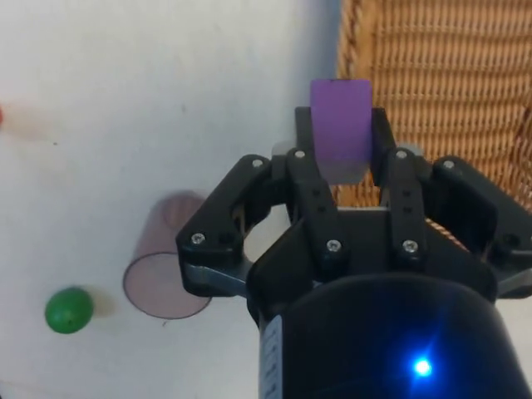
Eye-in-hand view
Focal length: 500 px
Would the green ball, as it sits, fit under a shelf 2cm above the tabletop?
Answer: No.
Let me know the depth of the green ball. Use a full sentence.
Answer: The green ball appears at a camera distance of 49.2cm.
